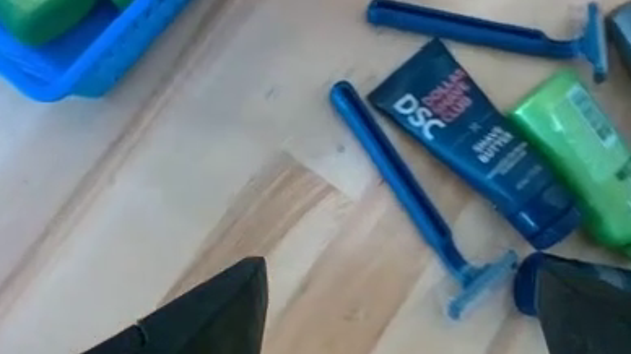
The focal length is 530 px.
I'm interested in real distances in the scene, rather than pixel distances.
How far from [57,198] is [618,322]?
8.51 inches

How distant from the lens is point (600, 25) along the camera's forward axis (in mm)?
243

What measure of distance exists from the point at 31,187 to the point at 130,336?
181 millimetres

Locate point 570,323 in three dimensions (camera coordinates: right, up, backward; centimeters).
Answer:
(4.5, -2.6, -8.9)

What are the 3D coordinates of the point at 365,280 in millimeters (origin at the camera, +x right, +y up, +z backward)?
(23, -46, -233)

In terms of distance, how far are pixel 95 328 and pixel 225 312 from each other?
166mm

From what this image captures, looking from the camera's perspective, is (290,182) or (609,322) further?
(290,182)

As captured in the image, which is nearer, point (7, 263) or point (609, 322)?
point (609, 322)

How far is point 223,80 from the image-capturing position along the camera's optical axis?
23.9 cm

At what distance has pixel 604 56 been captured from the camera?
237 mm

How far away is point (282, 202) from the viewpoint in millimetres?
235

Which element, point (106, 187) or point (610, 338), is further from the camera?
point (106, 187)

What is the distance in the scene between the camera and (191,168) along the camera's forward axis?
0.765ft

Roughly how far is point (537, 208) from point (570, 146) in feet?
0.104

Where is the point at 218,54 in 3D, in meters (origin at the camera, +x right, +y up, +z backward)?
(-0.043, 0.055, -0.240)

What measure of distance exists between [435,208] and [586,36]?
0.112m

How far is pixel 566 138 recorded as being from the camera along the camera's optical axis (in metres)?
0.221

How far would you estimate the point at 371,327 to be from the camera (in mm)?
231

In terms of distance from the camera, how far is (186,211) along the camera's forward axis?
0.231 meters

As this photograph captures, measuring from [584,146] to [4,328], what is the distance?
0.833 ft

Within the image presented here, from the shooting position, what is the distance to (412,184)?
232mm

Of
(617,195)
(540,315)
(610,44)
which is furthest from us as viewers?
(610,44)

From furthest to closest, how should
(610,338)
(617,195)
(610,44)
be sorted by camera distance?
1. (610,44)
2. (617,195)
3. (610,338)
